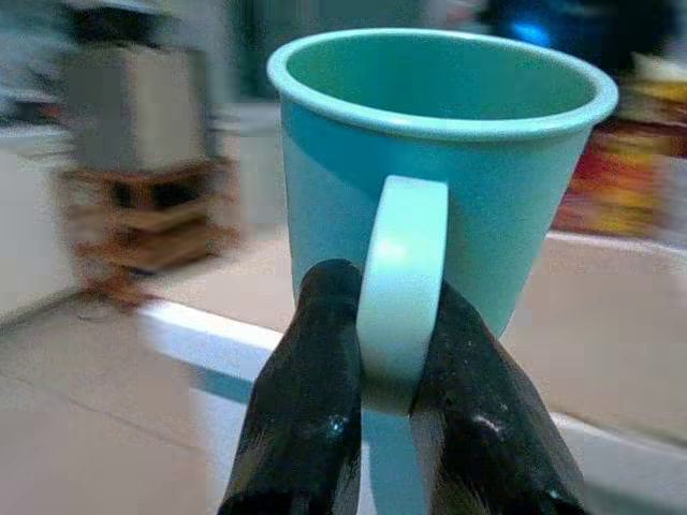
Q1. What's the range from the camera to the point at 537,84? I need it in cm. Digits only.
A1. 13.1

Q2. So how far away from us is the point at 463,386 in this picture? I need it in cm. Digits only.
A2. 6.1

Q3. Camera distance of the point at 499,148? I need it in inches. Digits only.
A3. 3.4

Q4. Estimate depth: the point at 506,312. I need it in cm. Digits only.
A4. 13.1

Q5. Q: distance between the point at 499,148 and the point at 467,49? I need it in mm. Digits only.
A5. 73

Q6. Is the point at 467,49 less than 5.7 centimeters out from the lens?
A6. no

